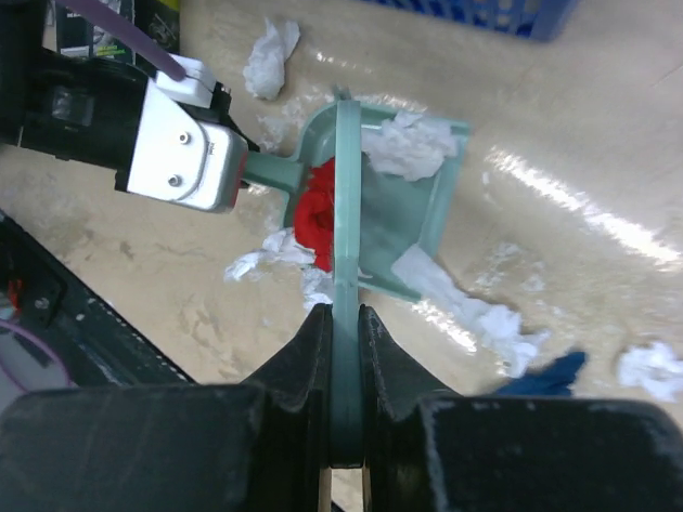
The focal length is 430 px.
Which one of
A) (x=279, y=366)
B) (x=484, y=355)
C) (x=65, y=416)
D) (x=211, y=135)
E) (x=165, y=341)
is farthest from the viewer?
(x=165, y=341)

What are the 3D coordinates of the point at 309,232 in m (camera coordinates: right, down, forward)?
(-0.023, -0.017, 0.305)

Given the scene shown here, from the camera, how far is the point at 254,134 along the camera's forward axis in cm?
39.6

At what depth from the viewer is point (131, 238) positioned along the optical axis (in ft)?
1.520

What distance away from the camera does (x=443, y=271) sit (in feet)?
1.125

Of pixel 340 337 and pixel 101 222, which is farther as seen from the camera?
pixel 101 222

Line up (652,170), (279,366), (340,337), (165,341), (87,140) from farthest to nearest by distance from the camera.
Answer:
1. (165,341)
2. (652,170)
3. (87,140)
4. (340,337)
5. (279,366)

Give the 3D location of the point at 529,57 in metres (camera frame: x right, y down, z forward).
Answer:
(0.136, -0.144, 0.305)

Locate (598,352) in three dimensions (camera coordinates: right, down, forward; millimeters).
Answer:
(190, 71, 306)

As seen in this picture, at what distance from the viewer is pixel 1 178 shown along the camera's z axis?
1.742ft

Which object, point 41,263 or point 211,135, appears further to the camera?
point 41,263

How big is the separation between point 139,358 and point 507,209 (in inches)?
16.16

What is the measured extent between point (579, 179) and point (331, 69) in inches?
8.49

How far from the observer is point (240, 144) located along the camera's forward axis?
20.9cm

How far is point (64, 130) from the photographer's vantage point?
233 millimetres

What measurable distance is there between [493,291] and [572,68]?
17.0cm

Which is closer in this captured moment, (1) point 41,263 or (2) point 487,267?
(2) point 487,267

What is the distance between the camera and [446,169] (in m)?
0.331

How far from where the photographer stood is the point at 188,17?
410 millimetres

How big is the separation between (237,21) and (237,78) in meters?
0.051

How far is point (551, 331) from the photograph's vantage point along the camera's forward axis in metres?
0.317

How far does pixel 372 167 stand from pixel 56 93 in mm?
214

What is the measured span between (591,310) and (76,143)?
1.156 ft
